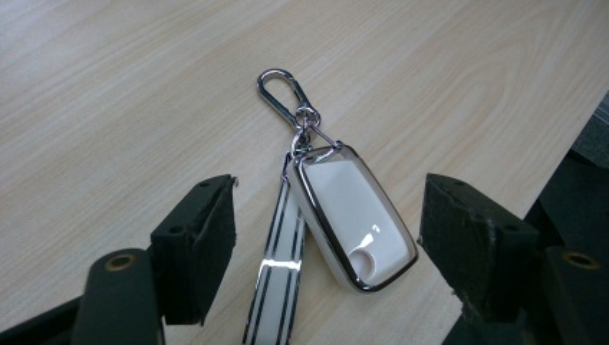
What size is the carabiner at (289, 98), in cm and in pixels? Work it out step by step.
Actual size ≈ 4.5 cm
Edges: (263, 72), (318, 127)
Size in pixels = √((318 − 263)² + (127 − 72)²) = 78 px
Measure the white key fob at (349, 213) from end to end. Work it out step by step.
Actual size ≈ 6.6 cm
Edges: (315, 150), (388, 284)
Size in pixels = √((388 − 315)² + (284 − 150)²) = 153 px
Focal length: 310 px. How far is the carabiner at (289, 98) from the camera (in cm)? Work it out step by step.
Distance = focal length × actual size / size in pixels = 310 × 4.5 / 78 = 17.9 cm
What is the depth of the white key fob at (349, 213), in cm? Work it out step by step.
Distance = focal length × actual size / size in pixels = 310 × 6.6 / 153 = 13.4 cm
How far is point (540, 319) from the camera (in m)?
0.06
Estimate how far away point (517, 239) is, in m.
0.07
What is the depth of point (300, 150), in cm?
15.9
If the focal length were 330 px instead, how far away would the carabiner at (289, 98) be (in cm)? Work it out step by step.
Distance = focal length × actual size / size in pixels = 330 × 4.5 / 78 = 19.0 cm
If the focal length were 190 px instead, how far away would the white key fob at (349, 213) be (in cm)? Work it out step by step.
Distance = focal length × actual size / size in pixels = 190 × 6.6 / 153 = 8.2 cm
